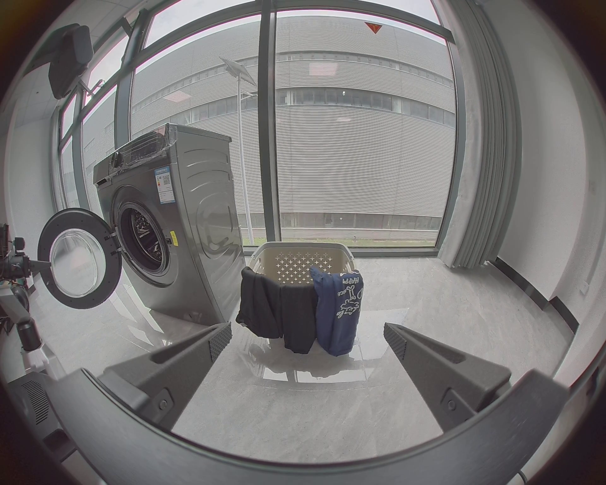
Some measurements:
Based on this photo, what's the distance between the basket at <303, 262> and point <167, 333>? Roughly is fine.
78 cm
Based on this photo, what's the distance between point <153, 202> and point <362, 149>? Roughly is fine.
120 cm
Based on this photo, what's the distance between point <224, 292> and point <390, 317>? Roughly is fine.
82 cm
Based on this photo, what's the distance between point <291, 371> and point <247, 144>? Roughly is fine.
130 cm
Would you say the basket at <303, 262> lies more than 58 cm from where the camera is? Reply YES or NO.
YES
